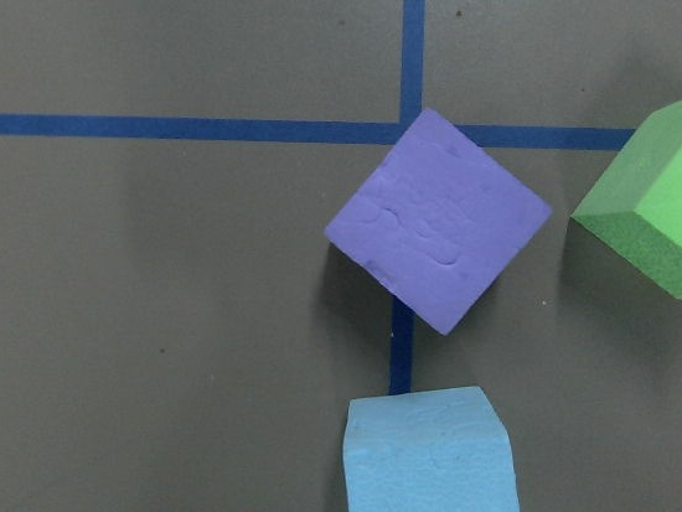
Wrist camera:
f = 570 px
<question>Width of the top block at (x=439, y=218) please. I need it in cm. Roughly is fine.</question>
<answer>6</answer>
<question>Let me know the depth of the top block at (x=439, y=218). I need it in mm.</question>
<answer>206</answer>
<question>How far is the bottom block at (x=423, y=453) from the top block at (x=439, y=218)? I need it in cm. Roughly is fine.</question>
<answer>8</answer>
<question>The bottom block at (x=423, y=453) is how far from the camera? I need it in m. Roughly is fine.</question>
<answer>0.20</answer>
